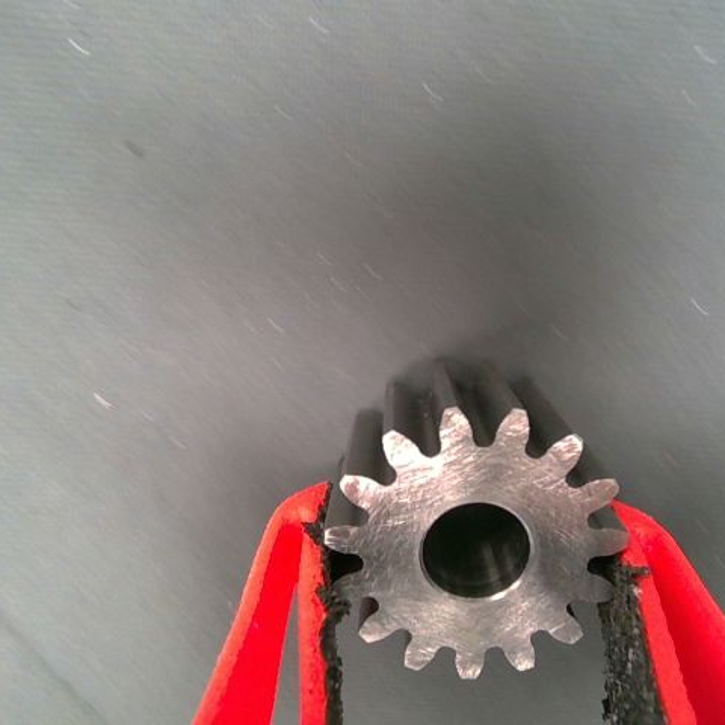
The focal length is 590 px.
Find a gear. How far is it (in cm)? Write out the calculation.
Position in the image: (478, 544)
Edge pixels: (364, 465), (583, 600)
Span in the image = √((583 − 364)² + (600 − 465)²) = 257 px
Physical span ≈ 3.5 cm
Distance from the camera = focal length × physical span / span in the image = 590 × 3.5 / 257 = 8.0 cm
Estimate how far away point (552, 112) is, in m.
0.087
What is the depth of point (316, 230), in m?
0.090
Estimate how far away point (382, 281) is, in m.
0.092
